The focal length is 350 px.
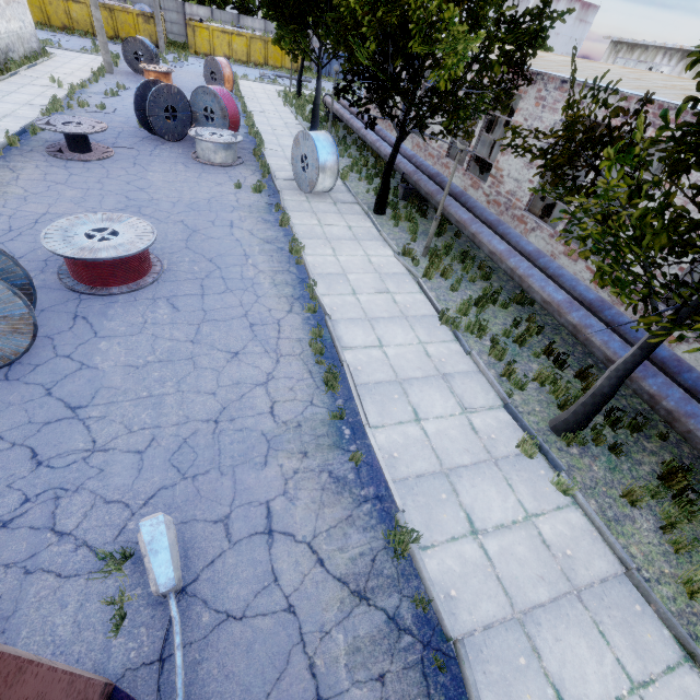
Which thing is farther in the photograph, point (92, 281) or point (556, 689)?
point (92, 281)

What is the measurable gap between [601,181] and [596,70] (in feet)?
43.3

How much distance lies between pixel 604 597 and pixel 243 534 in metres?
4.96

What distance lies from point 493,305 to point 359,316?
13.6 feet

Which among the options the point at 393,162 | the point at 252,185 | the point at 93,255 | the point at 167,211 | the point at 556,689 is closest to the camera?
the point at 556,689

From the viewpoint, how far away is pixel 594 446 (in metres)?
6.73

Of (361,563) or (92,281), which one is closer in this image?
(361,563)

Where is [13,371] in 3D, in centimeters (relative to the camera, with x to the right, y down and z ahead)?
(-551, 35, 574)

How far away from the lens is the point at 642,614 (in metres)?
4.71

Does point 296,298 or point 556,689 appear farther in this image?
point 296,298

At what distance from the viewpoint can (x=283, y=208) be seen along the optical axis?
1204 cm

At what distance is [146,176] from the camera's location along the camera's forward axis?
12211 mm

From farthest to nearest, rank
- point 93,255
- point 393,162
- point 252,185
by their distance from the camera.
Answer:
point 252,185 > point 393,162 > point 93,255

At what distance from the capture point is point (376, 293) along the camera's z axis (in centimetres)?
932

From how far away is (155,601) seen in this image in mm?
3861

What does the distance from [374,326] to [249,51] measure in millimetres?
43887

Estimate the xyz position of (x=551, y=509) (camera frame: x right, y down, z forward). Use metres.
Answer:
(3.23, 2.55, 5.61)

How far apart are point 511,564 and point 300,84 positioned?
3268 cm

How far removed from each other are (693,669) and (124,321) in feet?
33.6

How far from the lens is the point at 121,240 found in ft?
24.6

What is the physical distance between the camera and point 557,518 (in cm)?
550

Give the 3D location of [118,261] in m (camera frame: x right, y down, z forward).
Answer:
(-4.85, -1.85, 7.34)

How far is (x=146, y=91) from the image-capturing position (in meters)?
14.3
